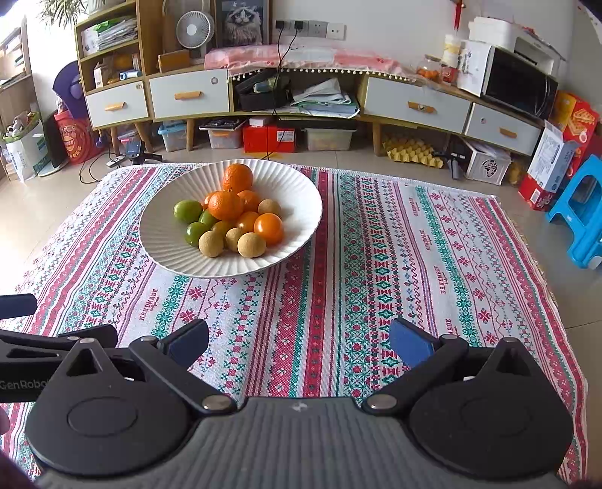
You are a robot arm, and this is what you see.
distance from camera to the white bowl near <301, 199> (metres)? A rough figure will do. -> 0.32
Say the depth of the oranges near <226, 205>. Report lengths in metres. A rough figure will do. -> 0.28
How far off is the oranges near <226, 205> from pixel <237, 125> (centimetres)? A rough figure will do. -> 95
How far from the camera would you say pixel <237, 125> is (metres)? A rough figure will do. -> 1.07
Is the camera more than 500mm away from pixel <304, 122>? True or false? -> True
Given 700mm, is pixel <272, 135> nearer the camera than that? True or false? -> False
